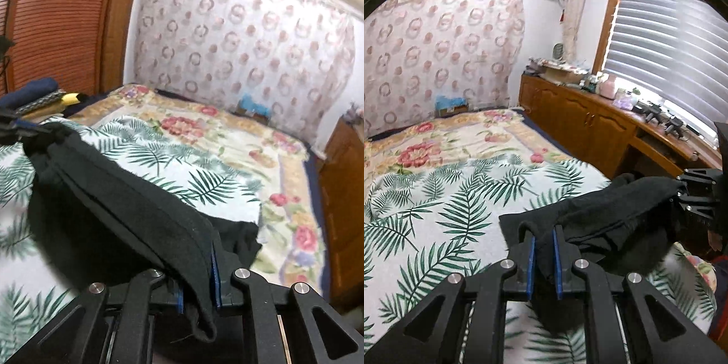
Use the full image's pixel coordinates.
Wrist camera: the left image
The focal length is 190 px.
the surface at (x=243, y=57) camera distance: 1.53 metres
the surface at (x=320, y=67) observed depth: 1.22 metres
more distant of the surface at (x=211, y=160) / the surface at (x=250, y=160): the surface at (x=250, y=160)
distance from the surface at (x=162, y=103) to the surface at (x=211, y=160): 0.75 metres
the surface at (x=311, y=60) observed depth: 1.22 metres
